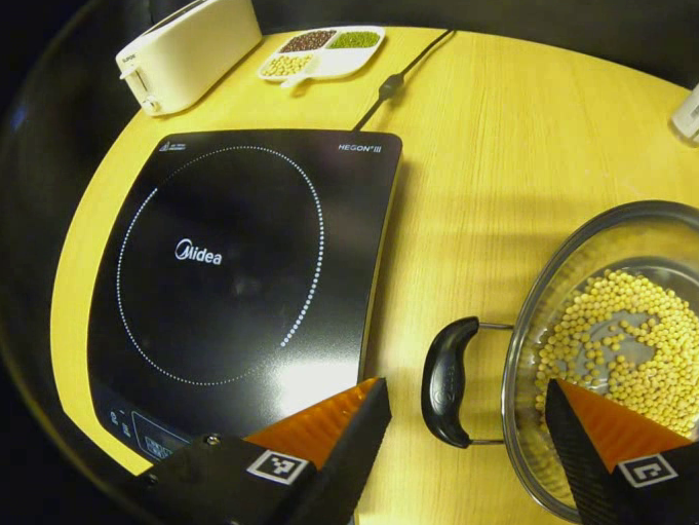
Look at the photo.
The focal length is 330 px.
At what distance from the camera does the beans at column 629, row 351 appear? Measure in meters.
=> 0.169
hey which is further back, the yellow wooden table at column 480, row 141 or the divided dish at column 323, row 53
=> divided dish
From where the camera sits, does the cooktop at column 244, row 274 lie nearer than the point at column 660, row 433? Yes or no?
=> no
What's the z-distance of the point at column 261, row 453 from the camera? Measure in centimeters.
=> 8.3
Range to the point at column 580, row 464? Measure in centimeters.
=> 7.1
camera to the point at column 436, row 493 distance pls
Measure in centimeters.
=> 18.7
